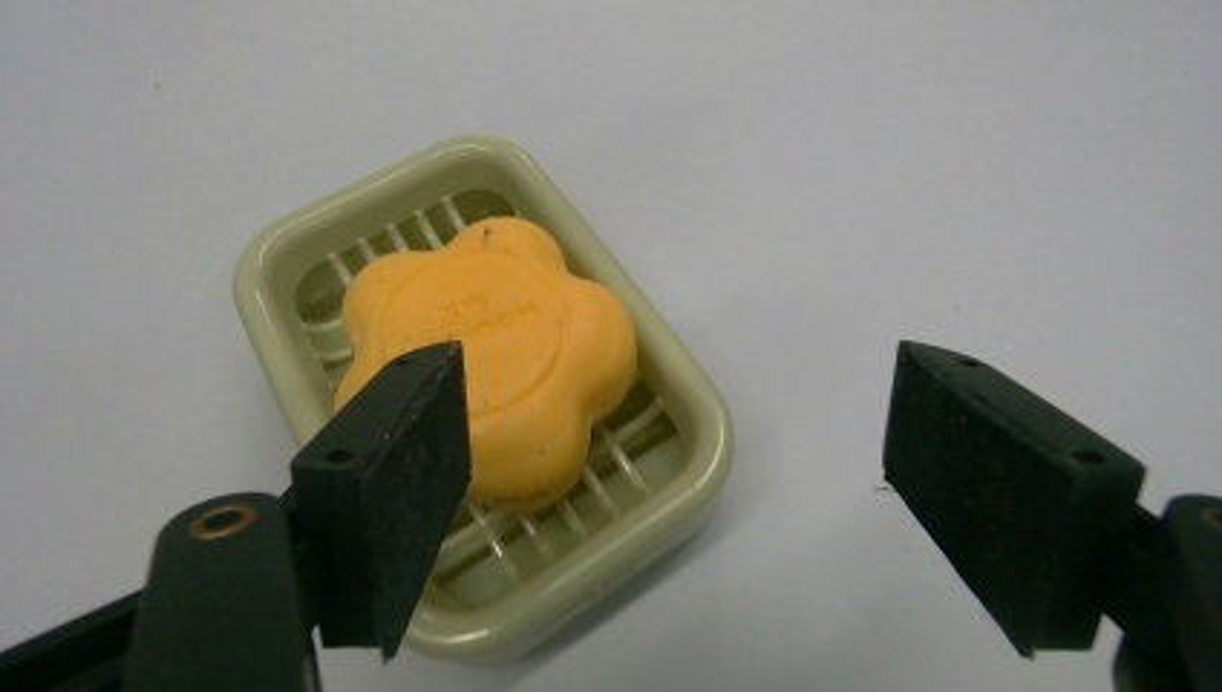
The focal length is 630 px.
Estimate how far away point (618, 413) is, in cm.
15.4
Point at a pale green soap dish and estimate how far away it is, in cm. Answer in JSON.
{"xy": [491, 578], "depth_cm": 14.7}
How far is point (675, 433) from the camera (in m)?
0.160
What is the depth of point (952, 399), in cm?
8.1
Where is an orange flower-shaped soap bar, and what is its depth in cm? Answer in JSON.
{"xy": [491, 295], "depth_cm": 12.9}
